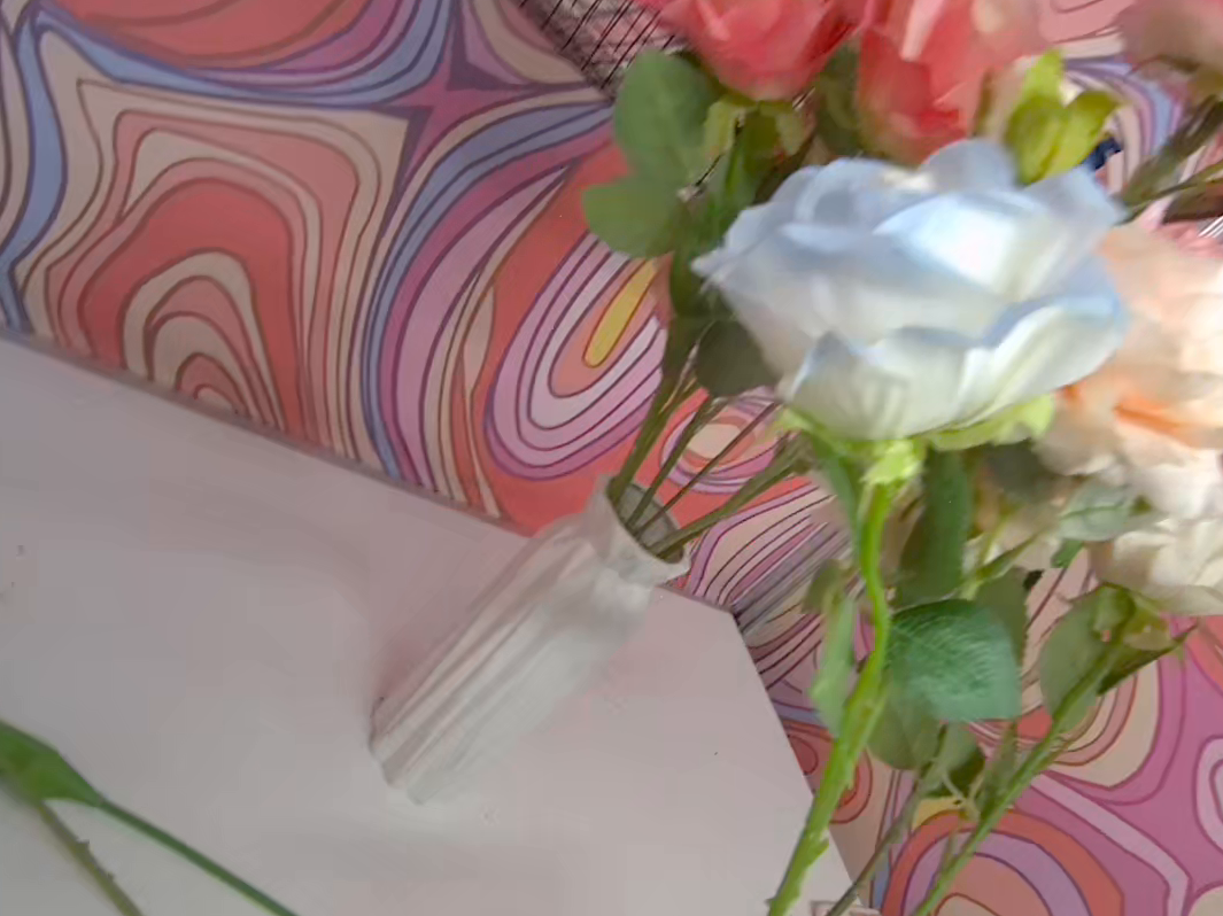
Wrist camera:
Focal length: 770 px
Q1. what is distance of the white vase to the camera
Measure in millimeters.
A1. 435 mm.

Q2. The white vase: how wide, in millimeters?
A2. 75 mm.

